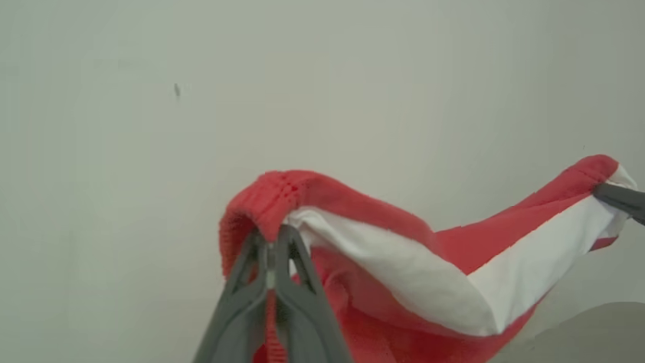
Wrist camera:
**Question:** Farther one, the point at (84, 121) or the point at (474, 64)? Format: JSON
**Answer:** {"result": "point at (474, 64)"}

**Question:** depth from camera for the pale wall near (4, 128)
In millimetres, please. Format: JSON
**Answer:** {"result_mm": 200}

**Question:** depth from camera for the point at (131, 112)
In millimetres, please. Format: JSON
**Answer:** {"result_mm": 244}

